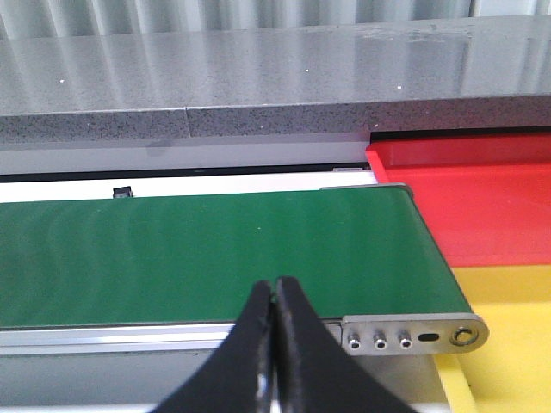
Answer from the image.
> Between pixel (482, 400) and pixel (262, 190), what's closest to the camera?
For pixel (482, 400) versus pixel (262, 190), closer to the camera is pixel (482, 400).
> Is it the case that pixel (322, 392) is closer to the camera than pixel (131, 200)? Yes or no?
yes
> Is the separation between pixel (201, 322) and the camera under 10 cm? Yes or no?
no
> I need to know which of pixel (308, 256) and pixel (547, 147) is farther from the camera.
Out of pixel (308, 256) and pixel (547, 147), the one further from the camera is pixel (547, 147).
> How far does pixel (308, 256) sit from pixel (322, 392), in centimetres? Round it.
distance from pixel (322, 392) to pixel (308, 256) is roughly 23 cm
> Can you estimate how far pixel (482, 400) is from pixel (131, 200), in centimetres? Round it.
Between pixel (131, 200) and pixel (482, 400), the distance is 30 cm.
